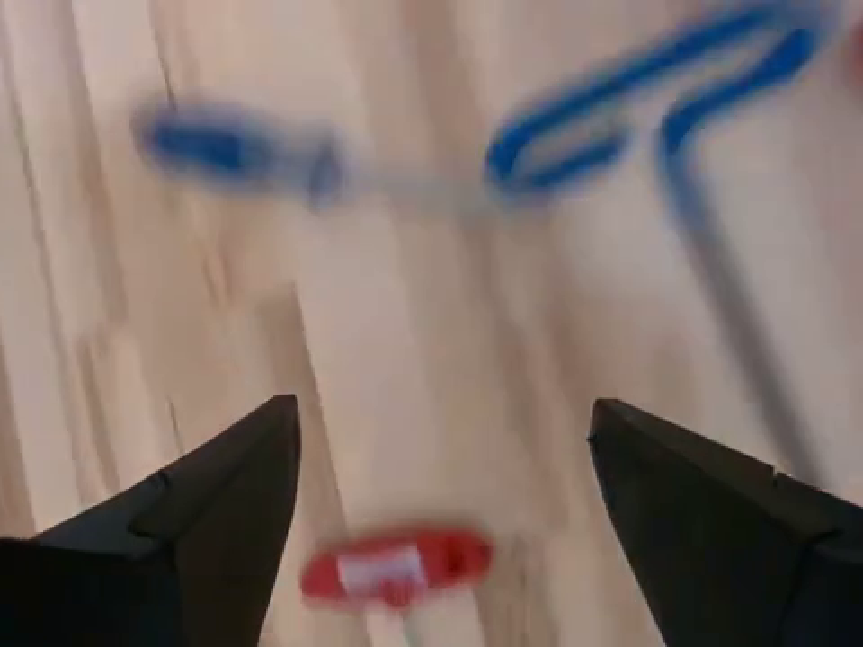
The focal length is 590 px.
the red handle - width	2.6 centimeters
